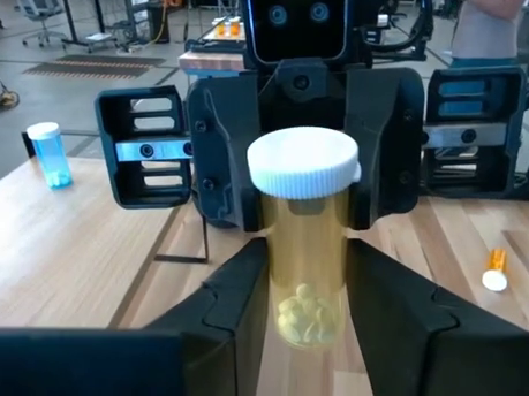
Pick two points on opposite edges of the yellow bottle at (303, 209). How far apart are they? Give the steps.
True size ≈ 6.2 cm
Opposite edges: (303, 127), (303, 348)
Size in the image = 348 − 127 = 221 px
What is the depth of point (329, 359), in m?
0.378
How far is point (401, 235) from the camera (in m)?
0.557
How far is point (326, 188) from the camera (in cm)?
8.3
